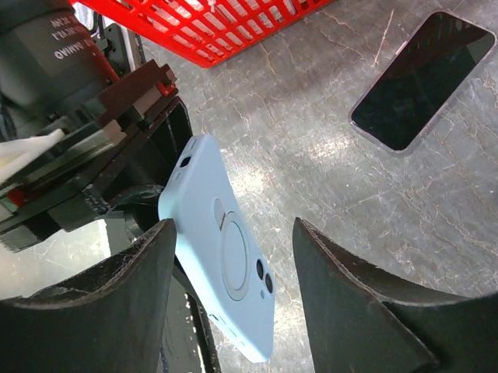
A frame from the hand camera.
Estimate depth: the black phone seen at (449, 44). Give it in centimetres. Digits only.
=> 34.5
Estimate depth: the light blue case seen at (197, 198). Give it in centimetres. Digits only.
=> 16.9
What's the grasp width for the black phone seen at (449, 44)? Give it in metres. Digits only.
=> 0.070
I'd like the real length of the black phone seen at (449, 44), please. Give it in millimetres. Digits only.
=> 149
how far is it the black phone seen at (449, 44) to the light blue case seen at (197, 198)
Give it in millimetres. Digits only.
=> 335
